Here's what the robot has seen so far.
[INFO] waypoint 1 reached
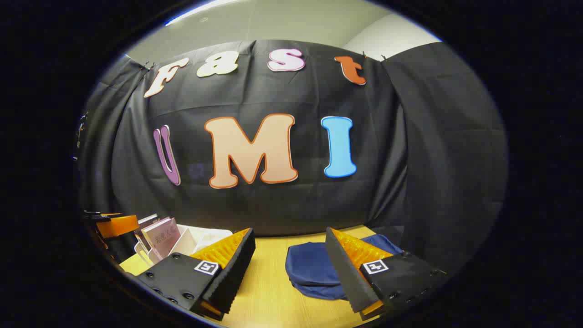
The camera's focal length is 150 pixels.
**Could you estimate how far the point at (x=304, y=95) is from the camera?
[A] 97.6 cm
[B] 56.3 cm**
B

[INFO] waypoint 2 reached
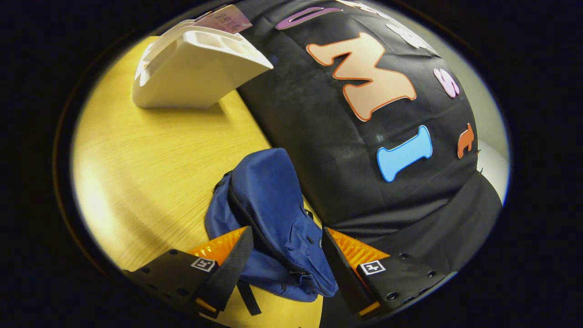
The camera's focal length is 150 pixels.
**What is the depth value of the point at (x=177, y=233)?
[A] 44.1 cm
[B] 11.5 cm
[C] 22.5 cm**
B

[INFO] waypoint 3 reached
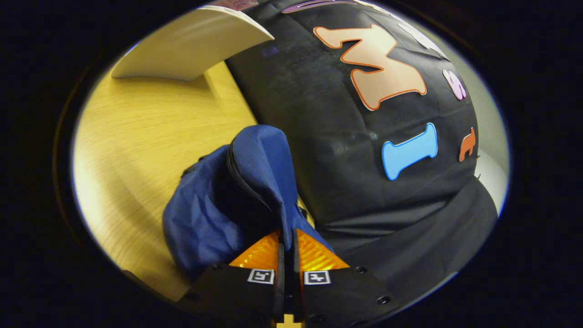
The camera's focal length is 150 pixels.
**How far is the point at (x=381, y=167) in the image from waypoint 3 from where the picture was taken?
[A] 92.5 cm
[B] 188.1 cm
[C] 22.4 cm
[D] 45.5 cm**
D

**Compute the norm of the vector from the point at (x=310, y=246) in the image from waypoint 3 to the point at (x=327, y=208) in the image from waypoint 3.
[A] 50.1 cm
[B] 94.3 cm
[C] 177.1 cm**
A

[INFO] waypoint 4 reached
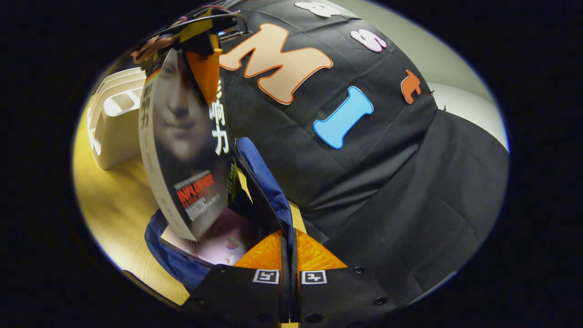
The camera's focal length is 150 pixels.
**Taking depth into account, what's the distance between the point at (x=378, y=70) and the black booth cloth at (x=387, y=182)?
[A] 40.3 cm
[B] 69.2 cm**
B

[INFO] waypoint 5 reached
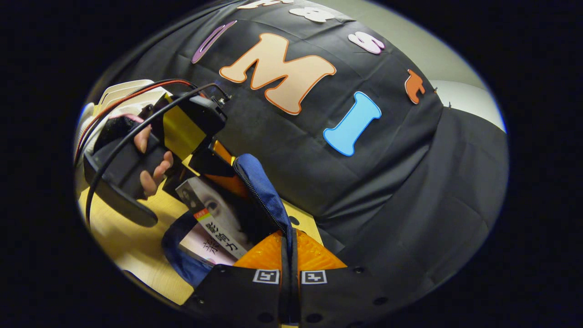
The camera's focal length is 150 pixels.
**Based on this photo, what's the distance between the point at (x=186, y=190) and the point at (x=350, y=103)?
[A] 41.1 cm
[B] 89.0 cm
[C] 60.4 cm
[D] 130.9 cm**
C

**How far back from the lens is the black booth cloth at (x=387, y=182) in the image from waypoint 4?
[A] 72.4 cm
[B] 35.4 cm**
A

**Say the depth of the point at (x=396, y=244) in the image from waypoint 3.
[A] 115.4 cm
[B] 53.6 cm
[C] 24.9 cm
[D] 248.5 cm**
B

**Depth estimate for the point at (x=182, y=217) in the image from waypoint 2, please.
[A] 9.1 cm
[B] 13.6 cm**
B

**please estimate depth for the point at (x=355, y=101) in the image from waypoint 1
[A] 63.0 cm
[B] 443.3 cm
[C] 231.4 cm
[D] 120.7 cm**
A

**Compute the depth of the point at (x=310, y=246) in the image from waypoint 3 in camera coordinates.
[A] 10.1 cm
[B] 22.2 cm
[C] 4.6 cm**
A

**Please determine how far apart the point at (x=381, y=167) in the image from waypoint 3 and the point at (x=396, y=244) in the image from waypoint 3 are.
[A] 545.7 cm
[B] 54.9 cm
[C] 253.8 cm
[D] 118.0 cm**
B

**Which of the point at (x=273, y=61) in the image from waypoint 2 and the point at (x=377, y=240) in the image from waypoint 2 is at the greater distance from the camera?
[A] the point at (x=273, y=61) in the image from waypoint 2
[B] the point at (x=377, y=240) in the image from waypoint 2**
B

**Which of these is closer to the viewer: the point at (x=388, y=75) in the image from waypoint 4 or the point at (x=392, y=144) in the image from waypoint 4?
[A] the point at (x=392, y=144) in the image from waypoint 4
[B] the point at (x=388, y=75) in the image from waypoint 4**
B

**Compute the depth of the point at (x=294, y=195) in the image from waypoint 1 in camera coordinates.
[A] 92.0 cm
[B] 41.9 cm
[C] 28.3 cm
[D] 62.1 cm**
D

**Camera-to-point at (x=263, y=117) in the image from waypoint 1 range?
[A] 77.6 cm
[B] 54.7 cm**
B

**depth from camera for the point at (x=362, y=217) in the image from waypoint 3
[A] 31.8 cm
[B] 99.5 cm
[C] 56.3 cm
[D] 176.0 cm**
C

